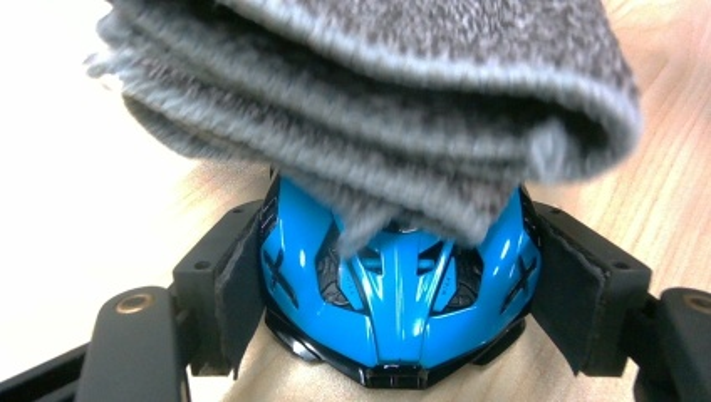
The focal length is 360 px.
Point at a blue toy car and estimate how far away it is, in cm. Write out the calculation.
Location: (408, 310)
Edges: (264, 277), (532, 292)
Span in pixels = √((532 - 264)² + (292 - 277)²) = 268 px
Physical span ≈ 5.7 cm
Depth = focal length · physical span / span in pixels = 360 · 5.7 / 268 = 7.7 cm
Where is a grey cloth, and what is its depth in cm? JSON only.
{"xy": [416, 104], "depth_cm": 6.6}
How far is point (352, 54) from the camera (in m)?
0.061
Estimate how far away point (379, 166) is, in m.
0.064
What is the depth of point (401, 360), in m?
0.070
